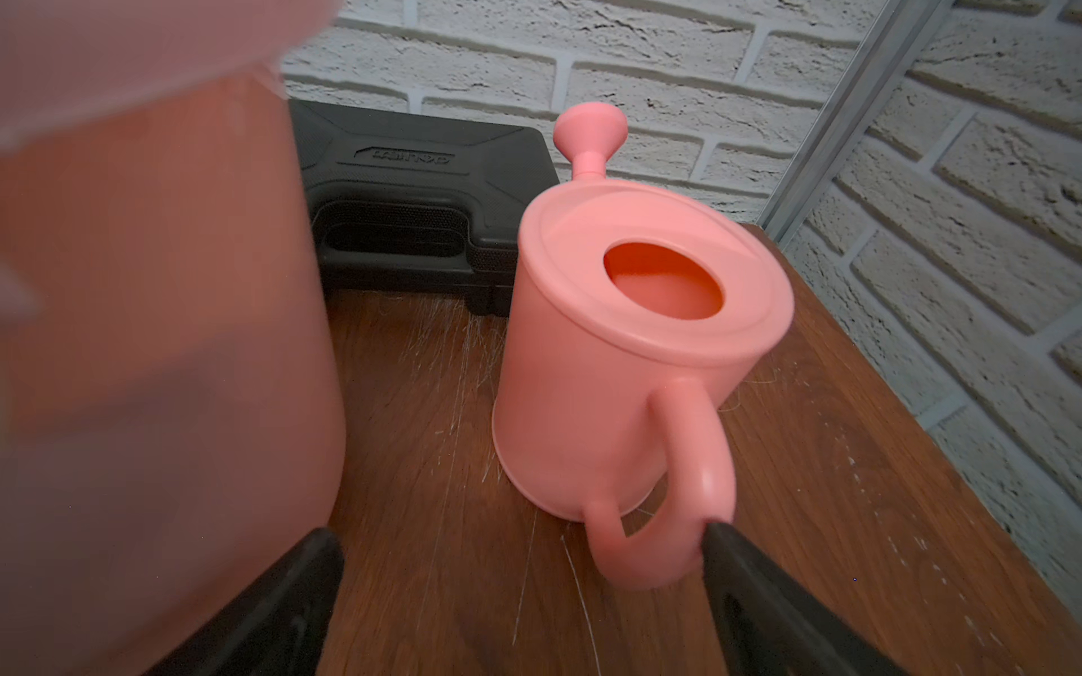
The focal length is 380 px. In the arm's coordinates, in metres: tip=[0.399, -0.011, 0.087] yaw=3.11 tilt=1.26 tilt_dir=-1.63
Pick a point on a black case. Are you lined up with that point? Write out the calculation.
Black case: at (409, 192)
Going straight down, the gripper lands at: (504, 620)
Gap right in the image ≈ -0.073 m
Gap up in the image ≈ 0.199 m
Image right, in the arm's axes = (cos(yaw), sin(yaw)) = (cos(3.11), sin(3.11)) = (-1.000, 0.032)
Image up, in the arm's axes = (-sin(yaw), cos(yaw)) = (-0.032, -1.000)
Move = gap right × image right + gap up × image up = -0.073 × (-1.000, 0.032) + 0.199 × (-0.032, -1.000) = (0.067, -0.201) m
Goal = tip + move = (0.399, -0.011) + (0.067, -0.201) = (0.466, -0.212) m
Distance to move = √(0.067² + (-0.201)²) = 0.212 m
Lined up (within 0.02 m)? 0.212 ≥ 0.02, so no
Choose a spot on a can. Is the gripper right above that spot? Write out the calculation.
Can: at (591, 374)
Going straight down, the gripper lands at: (504, 620)
Gap right in the image ≈ 0.018 m
Gap up in the image ≈ 0.040 m
Image right, in the arm's axes = (cos(yaw), sin(yaw)) = (cos(3.11), sin(3.11)) = (-1.000, 0.032)
Image up, in the arm's axes = (-sin(yaw), cos(yaw)) = (-0.032, -1.000)
Move = gap right × image right + gap up × image up = 0.018 × (-1.000, 0.032) + 0.040 × (-0.032, -1.000) = (-0.019, -0.039) m
Goal = tip + move = (0.399, -0.011) + (-0.019, -0.039) = (0.380, -0.050) m
Distance to move = √((-0.019)² + (-0.039)²) = 0.043 m
Lined up (within 0.02 m)? 0.043 ≥ 0.02, so no
